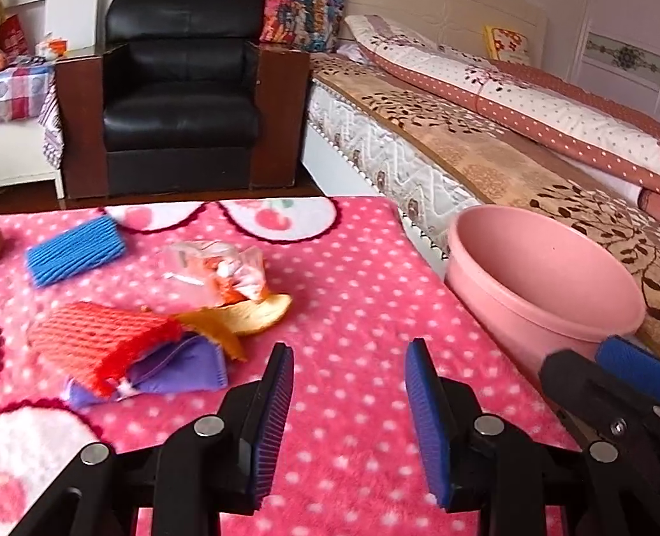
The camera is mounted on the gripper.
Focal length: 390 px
the spot at pixel (157, 233) distance to camera (centimetres):
33.3
the spot at pixel (222, 361) distance from lens (centimetres):
22.6
estimated depth of the spot at pixel (136, 190) (centimetres):
128.3
